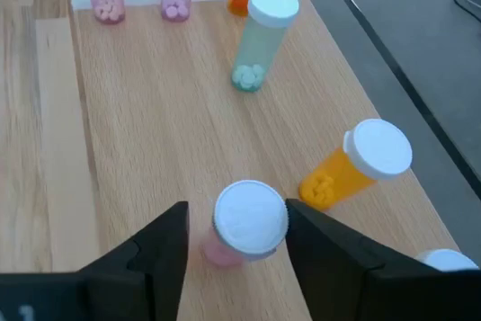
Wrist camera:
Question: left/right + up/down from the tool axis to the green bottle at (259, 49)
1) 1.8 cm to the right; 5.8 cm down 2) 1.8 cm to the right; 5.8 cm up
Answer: 2) 1.8 cm to the right; 5.8 cm up

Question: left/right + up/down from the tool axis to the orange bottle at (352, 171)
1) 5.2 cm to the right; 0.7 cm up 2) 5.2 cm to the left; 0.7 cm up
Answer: 1) 5.2 cm to the right; 0.7 cm up

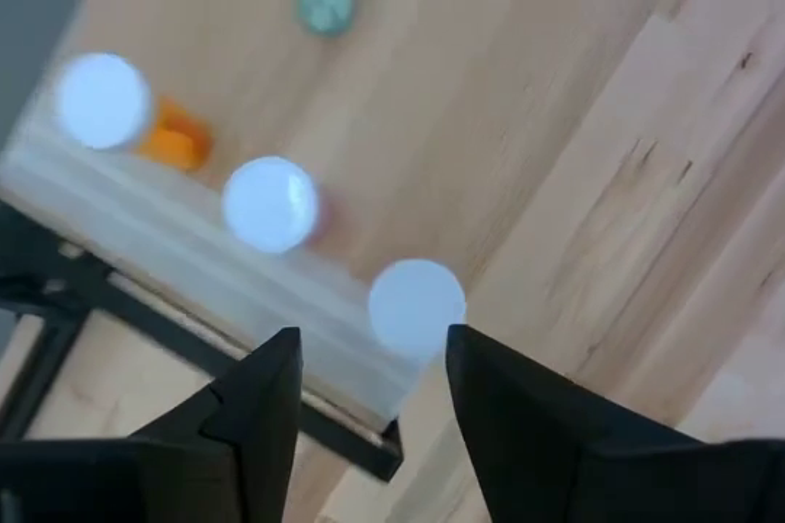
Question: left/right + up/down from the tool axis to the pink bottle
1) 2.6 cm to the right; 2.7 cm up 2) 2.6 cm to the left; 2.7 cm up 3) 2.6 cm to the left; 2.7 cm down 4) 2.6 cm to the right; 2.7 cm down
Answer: 2) 2.6 cm to the left; 2.7 cm up

